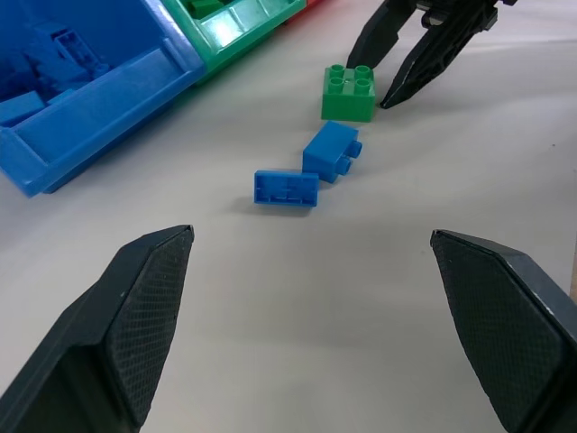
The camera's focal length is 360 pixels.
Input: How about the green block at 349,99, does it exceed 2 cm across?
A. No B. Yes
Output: B. Yes
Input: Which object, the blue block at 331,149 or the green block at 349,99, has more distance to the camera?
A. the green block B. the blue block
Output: A. the green block
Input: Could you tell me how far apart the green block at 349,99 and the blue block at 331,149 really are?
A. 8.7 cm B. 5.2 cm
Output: B. 5.2 cm
